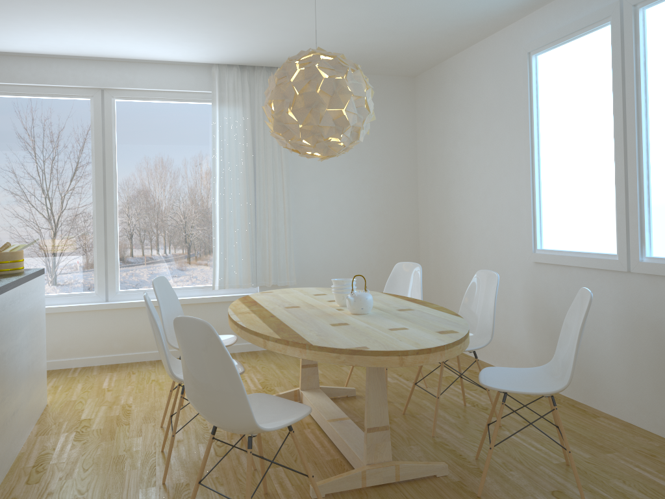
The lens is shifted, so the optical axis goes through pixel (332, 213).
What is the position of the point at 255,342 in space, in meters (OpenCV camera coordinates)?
(-0.36, 0.61, 2.72)

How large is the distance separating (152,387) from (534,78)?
3.64m

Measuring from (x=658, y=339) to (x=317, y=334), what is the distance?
1967mm

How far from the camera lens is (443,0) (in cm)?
390

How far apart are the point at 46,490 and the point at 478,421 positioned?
2.36 m

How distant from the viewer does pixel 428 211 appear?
5811 mm

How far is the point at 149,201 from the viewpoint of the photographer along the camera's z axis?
531cm

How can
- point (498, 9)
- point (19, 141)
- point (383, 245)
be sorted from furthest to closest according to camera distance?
point (383, 245)
point (19, 141)
point (498, 9)

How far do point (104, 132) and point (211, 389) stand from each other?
375 centimetres

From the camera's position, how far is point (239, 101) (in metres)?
5.41

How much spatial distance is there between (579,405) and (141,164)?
13.4ft

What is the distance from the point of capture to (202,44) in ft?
15.5

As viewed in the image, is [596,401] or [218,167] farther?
[218,167]

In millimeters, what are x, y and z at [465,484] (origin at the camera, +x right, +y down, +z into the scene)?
(617, 1260, 2672)

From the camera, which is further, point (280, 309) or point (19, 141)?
point (19, 141)

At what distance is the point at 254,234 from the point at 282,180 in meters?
0.59

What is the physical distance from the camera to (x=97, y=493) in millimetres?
2669

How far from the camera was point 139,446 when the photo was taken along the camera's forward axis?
10.5 ft

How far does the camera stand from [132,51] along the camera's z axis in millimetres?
4862

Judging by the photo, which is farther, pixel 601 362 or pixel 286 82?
pixel 601 362

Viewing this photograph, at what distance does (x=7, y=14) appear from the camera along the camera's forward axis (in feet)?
13.0

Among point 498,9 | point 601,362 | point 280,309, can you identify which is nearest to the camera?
point 280,309

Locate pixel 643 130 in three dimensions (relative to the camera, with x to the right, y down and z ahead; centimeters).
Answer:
(175, -46, 322)
